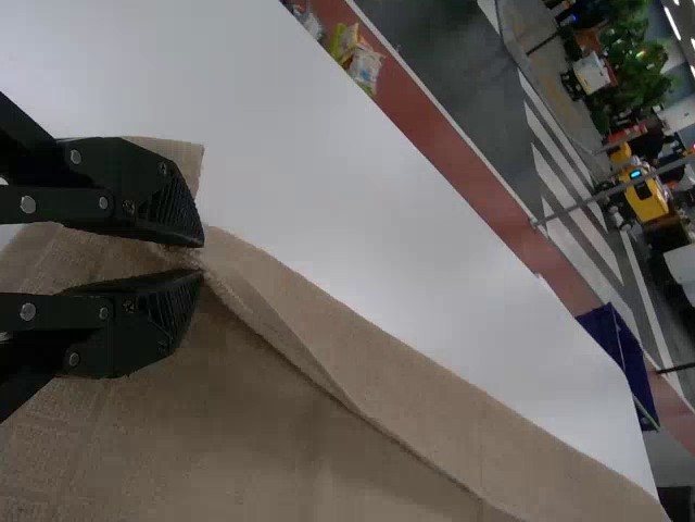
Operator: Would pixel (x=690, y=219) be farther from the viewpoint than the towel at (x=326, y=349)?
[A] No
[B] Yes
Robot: B
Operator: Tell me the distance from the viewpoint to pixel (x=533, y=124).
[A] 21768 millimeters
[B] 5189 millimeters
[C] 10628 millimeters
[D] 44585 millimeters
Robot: B
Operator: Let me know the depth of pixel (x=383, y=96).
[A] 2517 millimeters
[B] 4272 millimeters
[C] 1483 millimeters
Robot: A
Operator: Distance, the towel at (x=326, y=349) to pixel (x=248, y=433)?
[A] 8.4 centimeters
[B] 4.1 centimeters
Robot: A
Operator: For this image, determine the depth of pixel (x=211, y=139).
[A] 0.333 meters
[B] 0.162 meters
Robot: A
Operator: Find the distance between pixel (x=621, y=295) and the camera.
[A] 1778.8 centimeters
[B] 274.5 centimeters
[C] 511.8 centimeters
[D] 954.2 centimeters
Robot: C
